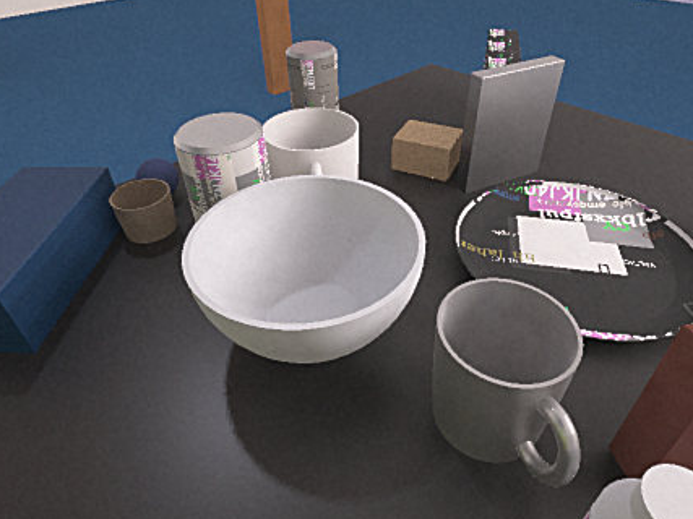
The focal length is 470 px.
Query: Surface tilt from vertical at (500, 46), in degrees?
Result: approx. 90 degrees
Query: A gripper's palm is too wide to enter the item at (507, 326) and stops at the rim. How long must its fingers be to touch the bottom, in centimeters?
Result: approx. 7.6 cm
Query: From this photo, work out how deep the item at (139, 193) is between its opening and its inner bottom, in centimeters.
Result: approx. 3.6 cm
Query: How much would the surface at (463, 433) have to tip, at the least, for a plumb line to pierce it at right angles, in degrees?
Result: approx. 86 degrees
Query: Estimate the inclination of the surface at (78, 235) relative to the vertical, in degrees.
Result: approx. 0 degrees
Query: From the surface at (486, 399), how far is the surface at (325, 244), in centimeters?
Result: approx. 19.7 cm
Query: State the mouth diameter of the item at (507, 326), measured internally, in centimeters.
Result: approx. 7.2 cm
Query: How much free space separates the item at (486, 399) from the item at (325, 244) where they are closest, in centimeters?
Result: approx. 2.2 cm
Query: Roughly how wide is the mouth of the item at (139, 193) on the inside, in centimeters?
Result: approx. 5.1 cm
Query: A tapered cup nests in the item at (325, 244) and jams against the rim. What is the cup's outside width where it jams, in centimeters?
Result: approx. 15.3 cm
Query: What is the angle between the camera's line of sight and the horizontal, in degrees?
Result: approx. 41 degrees
